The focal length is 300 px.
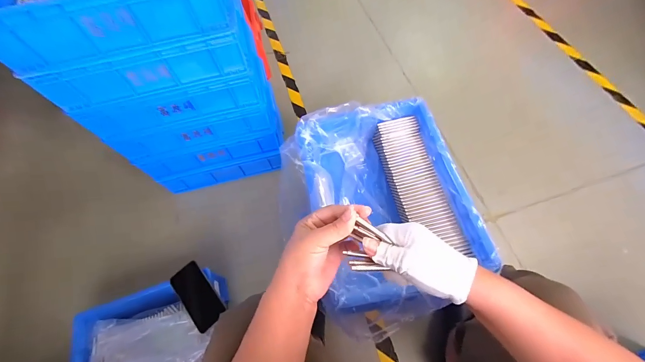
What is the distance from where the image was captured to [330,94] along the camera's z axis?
3.795 feet

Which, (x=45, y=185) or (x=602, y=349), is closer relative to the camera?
(x=602, y=349)

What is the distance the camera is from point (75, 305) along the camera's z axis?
43.27 inches

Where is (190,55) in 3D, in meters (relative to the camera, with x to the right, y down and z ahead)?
(-0.256, -0.243, 0.577)

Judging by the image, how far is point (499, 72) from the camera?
1.373 meters

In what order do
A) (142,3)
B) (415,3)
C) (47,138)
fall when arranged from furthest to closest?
(415,3) → (47,138) → (142,3)

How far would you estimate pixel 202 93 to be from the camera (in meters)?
0.660

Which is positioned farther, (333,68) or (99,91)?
(333,68)

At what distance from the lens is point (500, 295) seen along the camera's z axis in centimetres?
29.0

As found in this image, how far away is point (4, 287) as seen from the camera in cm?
98.7

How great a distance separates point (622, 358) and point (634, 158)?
3.207 feet

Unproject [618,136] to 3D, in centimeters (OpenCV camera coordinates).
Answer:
(96.5, -14.4, 97.2)

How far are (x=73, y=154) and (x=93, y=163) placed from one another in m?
0.083

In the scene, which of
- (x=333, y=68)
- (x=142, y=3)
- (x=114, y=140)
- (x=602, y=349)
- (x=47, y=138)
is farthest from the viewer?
(x=47, y=138)

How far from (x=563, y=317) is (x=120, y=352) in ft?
2.577

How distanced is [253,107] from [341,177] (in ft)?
0.911

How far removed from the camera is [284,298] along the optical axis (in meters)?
0.319

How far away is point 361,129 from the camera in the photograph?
72.3 cm

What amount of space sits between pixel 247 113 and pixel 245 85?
94 millimetres

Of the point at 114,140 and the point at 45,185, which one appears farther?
the point at 45,185

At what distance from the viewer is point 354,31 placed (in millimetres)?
1076

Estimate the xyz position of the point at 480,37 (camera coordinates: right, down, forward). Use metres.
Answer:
(0.753, -0.684, 1.422)

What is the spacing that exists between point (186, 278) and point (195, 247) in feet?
0.770
